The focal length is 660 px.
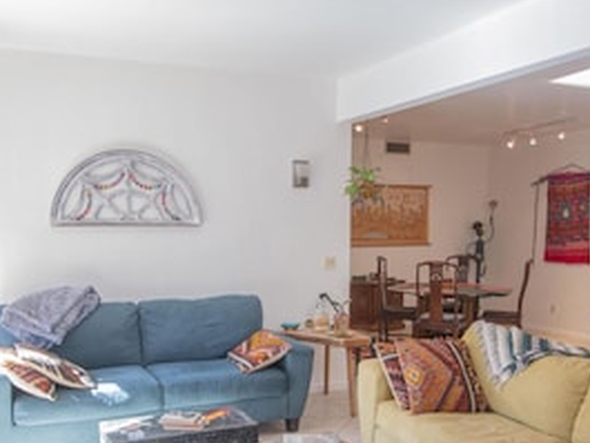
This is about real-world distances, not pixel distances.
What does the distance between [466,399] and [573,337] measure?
4.95 metres

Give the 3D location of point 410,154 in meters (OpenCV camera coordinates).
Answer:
(1.42, -0.77, 8.34)

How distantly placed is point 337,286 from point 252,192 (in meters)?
1.03

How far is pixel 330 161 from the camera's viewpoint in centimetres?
529

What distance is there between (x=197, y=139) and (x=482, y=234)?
513 centimetres

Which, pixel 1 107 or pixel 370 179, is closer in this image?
pixel 1 107

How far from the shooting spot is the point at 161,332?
4.33 m

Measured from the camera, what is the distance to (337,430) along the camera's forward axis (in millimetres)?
4256

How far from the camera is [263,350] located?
4.19 m

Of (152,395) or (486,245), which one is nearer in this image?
(152,395)

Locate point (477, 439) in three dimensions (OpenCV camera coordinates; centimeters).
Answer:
(80, 96, 280)

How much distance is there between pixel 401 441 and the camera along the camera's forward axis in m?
3.15

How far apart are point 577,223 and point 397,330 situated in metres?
2.39

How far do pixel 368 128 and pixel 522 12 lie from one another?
381 centimetres

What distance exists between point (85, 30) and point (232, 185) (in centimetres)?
148

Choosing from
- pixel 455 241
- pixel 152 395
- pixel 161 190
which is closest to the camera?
pixel 152 395

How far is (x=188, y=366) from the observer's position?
13.7ft

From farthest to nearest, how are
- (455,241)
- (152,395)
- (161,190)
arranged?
(455,241)
(161,190)
(152,395)

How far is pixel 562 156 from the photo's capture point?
7842 mm

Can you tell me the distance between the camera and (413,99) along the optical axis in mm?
4390

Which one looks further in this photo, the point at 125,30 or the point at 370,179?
the point at 370,179

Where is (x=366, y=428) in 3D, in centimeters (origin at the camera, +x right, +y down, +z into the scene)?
(39, 113, 347)

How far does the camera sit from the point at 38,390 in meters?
3.41
